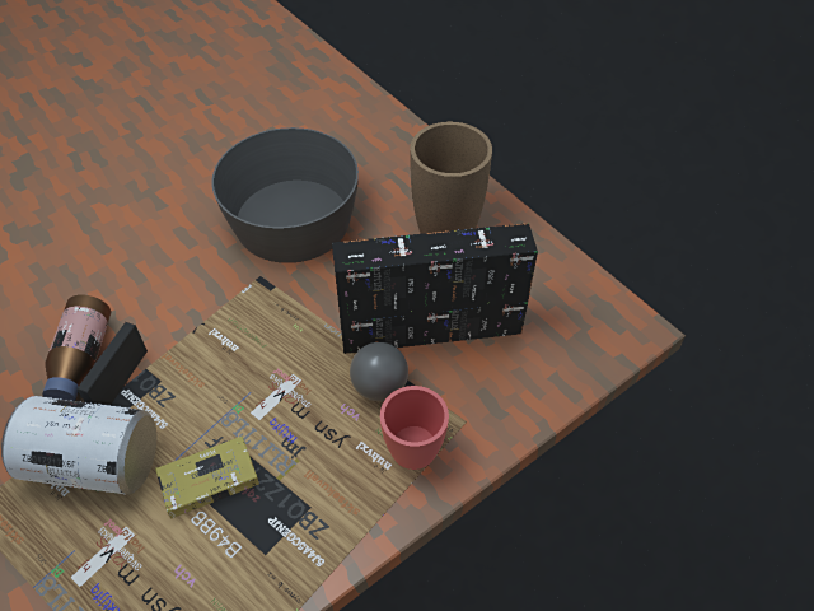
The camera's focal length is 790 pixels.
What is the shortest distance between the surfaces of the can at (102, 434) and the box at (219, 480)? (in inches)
0.3 inches
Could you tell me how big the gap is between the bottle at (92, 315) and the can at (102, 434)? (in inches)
0.6 inches
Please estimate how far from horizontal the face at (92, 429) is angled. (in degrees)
3 deg
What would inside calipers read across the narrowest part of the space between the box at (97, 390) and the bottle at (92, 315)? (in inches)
0.5 inches
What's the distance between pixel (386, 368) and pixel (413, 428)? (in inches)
2.5 inches
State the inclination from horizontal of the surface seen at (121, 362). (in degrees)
90 deg
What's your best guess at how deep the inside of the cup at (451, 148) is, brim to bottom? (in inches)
4.6 inches
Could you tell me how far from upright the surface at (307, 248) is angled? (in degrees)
13 deg
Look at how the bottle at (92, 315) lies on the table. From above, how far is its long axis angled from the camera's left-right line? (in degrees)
89 deg
